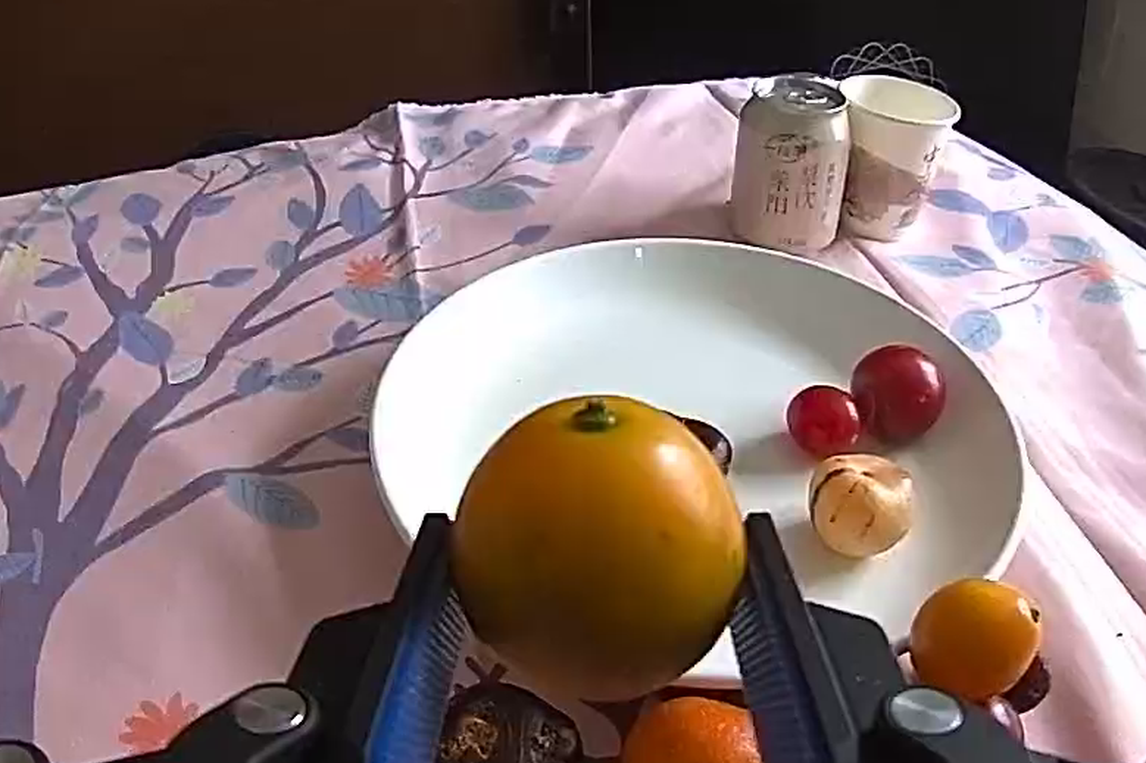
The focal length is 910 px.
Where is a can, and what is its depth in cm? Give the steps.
Pixel: (798, 116)
Endpoints: (736, 155), (845, 168)
Size in pixels = sqrt((845 - 736)**2 + (168 - 155)**2) = 110 px
True size ~ 6.1 cm
Distance from the camera = focal length * true size / size in pixels = 910 * 6.1 / 110 = 50.5 cm
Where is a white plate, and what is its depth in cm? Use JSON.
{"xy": [699, 328], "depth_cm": 43.4}
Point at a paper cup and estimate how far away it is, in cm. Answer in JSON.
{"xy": [904, 122], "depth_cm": 47.3}
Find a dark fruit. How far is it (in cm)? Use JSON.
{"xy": [503, 753], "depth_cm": 23.5}
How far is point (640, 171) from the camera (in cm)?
58.5
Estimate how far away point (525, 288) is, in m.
0.42
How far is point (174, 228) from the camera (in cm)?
49.8
